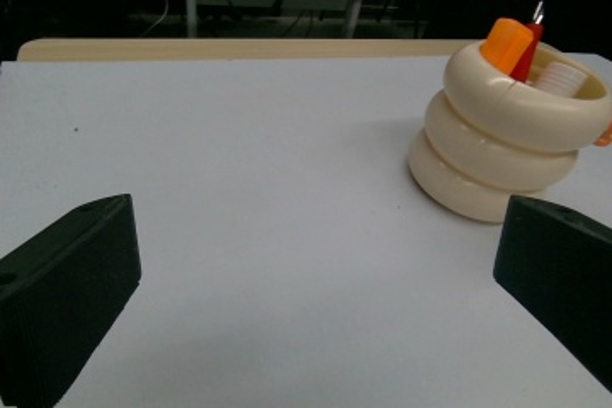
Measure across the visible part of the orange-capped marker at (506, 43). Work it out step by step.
Actual span ≈ 2.4 cm
Endpoints: (490, 33), (521, 54)
Apparent span = √((521 − 490)² + (54 − 33)²) = 37 px
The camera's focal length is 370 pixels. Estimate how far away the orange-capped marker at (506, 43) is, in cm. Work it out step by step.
Depth = focal length × actual span / apparent span = 370 × 2.4 / 37 = 24.0 cm
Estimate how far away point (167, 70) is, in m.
0.35
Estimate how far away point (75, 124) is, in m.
0.27
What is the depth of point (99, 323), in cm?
7.4
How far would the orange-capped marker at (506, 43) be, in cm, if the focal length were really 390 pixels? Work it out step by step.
Depth = focal length × actual span / apparent span = 390 × 2.4 / 37 = 25.3 cm
